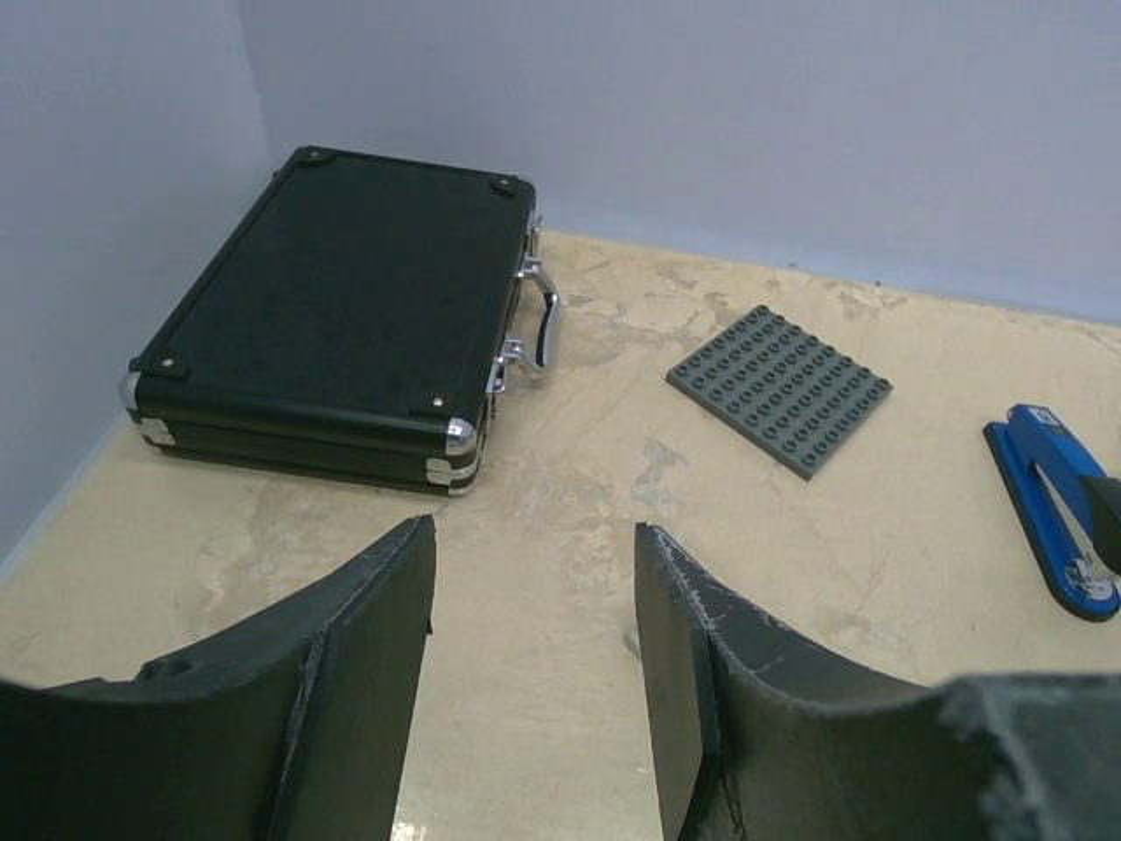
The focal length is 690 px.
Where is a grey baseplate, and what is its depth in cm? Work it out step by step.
Location: (780, 386)
Edges: (717, 338), (849, 433)
Size in pixels = sqrt((849 - 717)^2 + (433 - 338)^2) = 163 px
Real size ≈ 12.3 cm
Depth = focal length * real size / size in pixels = 690 * 12.3 / 163 = 52.1 cm
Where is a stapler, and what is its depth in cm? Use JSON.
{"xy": [1064, 498], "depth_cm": 42.7}
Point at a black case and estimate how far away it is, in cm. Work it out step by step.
Location: (340, 346)
Edges: (189, 292), (550, 345)
Size in pixels = sqrt((550 - 189)^2 + (345 - 292)^2) = 365 px
Real size ≈ 24.0 cm
Depth = focal length * real size / size in pixels = 690 * 24.0 / 365 = 45.4 cm
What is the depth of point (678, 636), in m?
0.092
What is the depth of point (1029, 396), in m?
0.547
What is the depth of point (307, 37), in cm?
56.7
